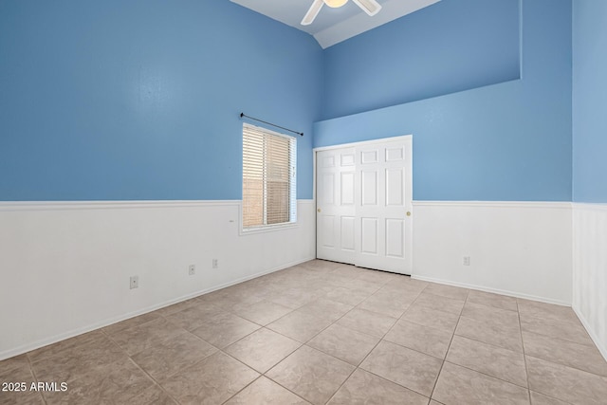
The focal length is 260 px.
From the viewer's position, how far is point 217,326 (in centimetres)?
241

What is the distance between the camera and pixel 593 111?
87.8 inches

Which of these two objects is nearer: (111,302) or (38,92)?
(38,92)

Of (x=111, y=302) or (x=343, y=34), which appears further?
(x=343, y=34)

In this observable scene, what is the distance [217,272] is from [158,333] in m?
1.13

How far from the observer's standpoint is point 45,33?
2.13m

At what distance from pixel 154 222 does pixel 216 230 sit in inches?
30.1

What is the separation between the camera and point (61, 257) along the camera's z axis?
7.27ft

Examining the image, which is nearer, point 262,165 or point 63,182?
point 63,182

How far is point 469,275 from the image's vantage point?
3453 mm

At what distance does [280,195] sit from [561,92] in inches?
149

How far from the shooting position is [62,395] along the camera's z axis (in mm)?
1553

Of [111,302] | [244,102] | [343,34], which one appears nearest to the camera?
[111,302]

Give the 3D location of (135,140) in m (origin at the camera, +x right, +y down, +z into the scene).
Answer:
(-1.71, -0.63, 2.65)

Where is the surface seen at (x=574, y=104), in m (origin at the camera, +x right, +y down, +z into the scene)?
(2.91, -1.05, 2.79)

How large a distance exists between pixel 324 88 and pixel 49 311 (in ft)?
16.7

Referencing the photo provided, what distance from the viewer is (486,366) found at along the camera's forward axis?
1826 millimetres

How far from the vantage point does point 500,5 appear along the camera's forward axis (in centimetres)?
352

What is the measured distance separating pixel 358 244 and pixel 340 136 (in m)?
1.93

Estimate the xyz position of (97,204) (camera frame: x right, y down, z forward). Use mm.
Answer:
(-1909, 18, 2410)

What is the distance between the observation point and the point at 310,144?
16.2ft

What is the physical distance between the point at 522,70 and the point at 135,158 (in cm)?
450

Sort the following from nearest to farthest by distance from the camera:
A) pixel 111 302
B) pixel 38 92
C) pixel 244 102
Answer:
pixel 38 92 → pixel 111 302 → pixel 244 102
